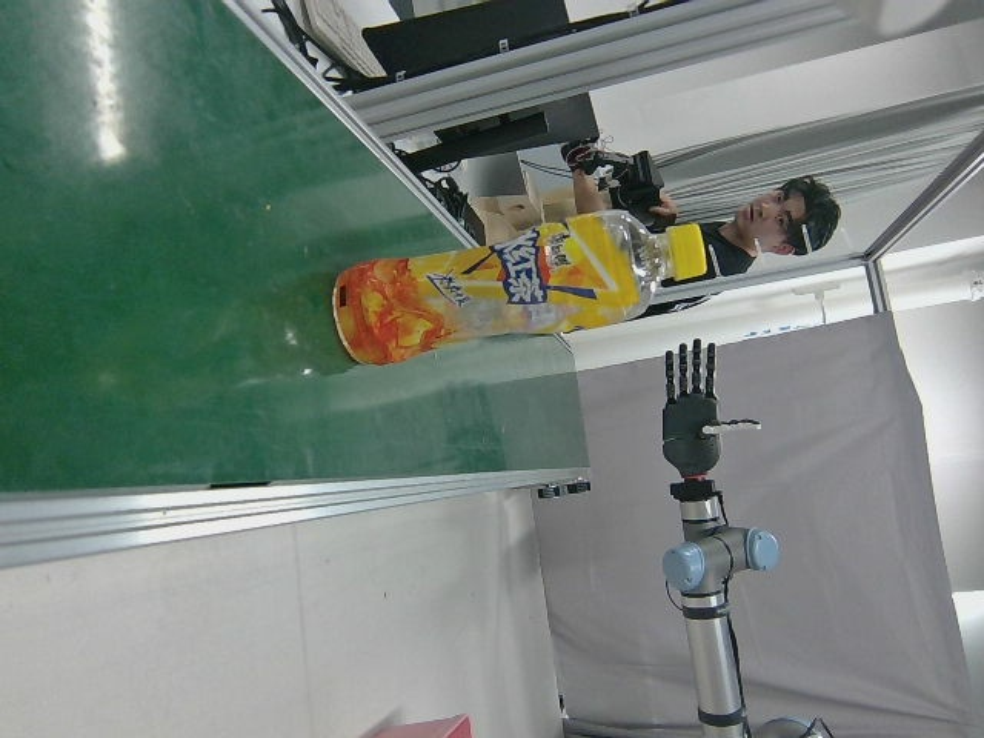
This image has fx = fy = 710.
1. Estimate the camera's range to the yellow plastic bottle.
Approximately 39.2cm
